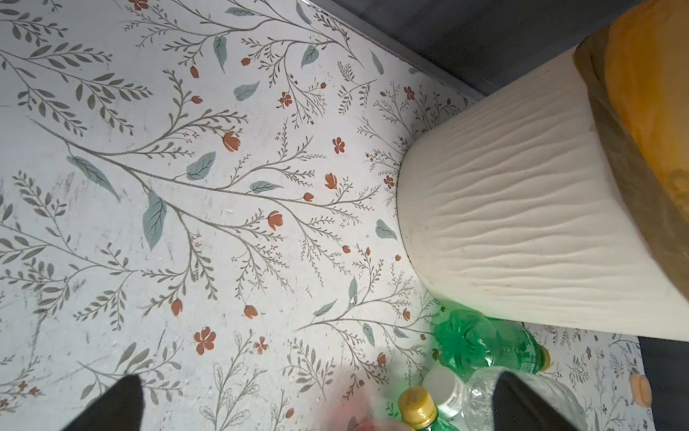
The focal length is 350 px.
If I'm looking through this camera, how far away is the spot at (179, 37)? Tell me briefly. 11.1 inches.
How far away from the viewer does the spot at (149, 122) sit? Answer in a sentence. It's 10.1 inches away.
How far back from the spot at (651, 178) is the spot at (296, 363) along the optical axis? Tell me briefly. Estimated 3.2 inches.
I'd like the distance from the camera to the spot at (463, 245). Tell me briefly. 13.3 inches from the camera.
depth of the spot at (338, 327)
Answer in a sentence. I'd say 13.1 inches.
